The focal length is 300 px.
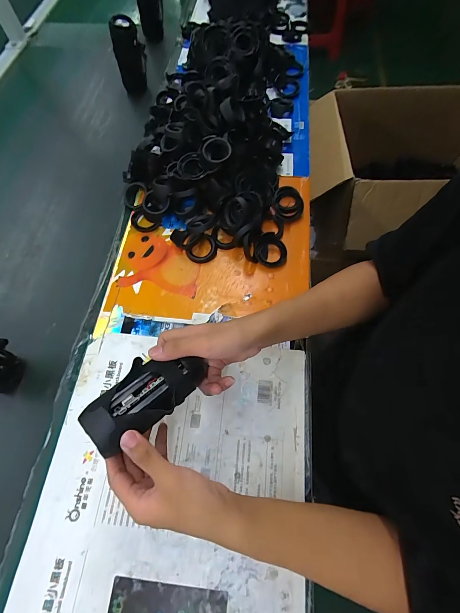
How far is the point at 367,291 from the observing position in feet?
1.418

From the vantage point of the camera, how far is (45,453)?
43.8 centimetres

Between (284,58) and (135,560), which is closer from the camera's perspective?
(135,560)

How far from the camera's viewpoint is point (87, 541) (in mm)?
393

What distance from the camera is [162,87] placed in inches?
32.15

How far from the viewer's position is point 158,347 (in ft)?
1.206

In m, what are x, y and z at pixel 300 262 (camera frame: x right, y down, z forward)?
(0.137, -0.087, 0.579)

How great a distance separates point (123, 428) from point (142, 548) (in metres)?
0.200

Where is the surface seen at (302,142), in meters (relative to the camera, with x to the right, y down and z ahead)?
(0.174, -0.391, 0.704)

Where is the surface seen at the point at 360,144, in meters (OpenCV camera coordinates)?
(0.437, -0.543, 0.987)

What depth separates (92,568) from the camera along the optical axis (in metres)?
0.381

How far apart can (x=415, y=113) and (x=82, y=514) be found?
4.367 ft

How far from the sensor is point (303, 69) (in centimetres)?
82.2

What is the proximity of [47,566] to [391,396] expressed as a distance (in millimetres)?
488

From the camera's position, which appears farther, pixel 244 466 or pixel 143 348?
pixel 143 348

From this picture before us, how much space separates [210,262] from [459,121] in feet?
3.502

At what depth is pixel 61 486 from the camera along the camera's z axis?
0.427 metres

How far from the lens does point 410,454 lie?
0.303 meters

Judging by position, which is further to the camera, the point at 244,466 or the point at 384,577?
the point at 244,466

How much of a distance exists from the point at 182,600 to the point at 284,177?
0.741 m

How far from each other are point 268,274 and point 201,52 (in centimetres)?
60.8

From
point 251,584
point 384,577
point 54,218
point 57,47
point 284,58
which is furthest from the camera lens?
point 57,47

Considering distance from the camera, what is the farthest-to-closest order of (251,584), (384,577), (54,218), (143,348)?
1. (54,218)
2. (143,348)
3. (251,584)
4. (384,577)
